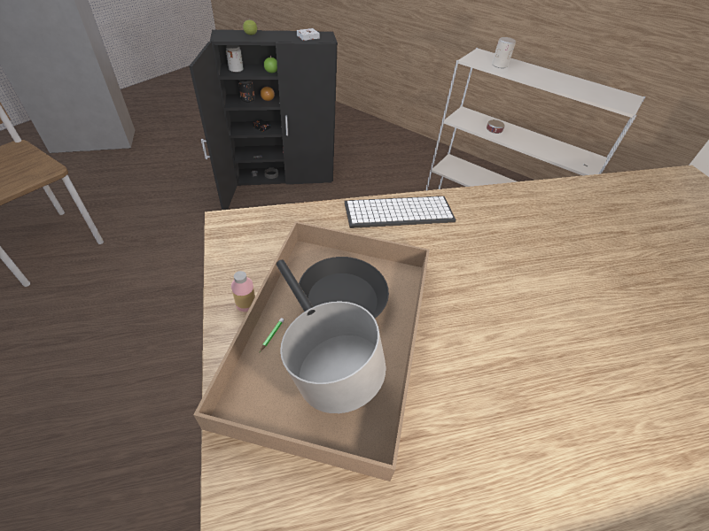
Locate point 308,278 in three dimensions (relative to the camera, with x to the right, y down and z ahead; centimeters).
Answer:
(-12.5, 3.5, 109.7)

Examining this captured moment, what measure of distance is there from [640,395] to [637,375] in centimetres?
5.4

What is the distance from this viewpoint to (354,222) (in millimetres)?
1287

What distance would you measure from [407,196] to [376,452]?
0.879 meters

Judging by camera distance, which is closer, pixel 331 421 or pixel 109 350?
pixel 331 421

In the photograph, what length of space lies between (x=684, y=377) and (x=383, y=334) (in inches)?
29.66

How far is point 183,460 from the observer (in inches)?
57.75

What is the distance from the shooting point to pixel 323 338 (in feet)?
3.051

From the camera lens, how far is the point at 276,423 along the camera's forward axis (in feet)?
2.797

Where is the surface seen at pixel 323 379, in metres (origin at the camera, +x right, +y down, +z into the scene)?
(-0.065, 0.244, 0.861)

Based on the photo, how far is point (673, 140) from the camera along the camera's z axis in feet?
7.419

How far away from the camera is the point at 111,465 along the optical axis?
144.1 cm

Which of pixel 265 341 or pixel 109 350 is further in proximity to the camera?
pixel 109 350

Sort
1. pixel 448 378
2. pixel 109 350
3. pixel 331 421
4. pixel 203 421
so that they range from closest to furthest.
pixel 203 421 < pixel 331 421 < pixel 448 378 < pixel 109 350

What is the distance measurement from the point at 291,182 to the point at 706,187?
2.097m

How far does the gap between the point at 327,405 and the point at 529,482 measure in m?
0.437

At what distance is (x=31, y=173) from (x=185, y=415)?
51.02 inches

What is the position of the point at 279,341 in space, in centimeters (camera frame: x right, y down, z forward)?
(-18.4, 18.6, 98.9)

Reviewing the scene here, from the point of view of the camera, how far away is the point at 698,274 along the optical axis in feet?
4.104

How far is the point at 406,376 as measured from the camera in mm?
878

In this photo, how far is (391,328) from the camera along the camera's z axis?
1.035 meters

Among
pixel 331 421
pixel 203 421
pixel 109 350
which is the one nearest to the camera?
pixel 203 421

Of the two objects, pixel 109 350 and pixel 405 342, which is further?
pixel 109 350
